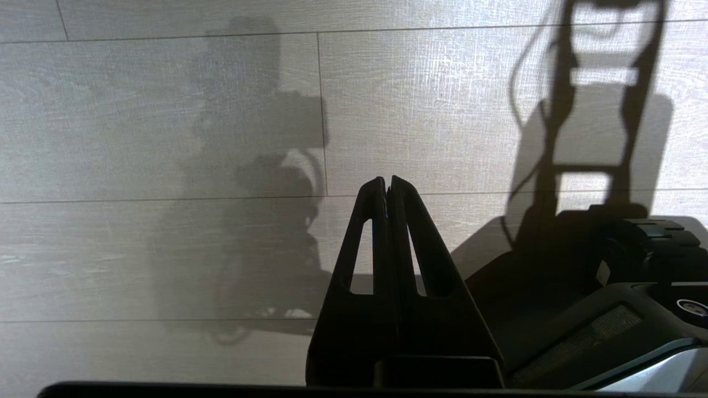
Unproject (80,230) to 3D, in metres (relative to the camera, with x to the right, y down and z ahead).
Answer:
(-0.383, 0.040, 0.495)

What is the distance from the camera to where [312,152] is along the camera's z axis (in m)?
0.445

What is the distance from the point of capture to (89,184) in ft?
1.537

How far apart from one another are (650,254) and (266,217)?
1.443 feet

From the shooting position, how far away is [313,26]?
39.4cm

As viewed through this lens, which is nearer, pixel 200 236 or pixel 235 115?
pixel 235 115

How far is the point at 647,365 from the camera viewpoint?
0.256 metres

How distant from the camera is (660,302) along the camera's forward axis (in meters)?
0.292

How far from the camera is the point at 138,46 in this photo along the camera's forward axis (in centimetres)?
40.5

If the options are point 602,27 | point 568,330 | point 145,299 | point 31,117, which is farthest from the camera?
point 145,299

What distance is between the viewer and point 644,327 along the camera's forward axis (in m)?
0.272

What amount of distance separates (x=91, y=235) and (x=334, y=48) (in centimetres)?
41.8

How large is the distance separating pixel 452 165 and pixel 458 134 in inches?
1.49

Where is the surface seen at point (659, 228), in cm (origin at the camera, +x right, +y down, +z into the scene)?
(33.1, 3.0, 39.5)

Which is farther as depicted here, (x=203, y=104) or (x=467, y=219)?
(x=467, y=219)

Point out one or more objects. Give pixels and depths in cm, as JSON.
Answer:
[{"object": "floor", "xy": [138, 110], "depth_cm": 43.1}]

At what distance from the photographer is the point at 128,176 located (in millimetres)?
462

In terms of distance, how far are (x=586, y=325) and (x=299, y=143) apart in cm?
34.6
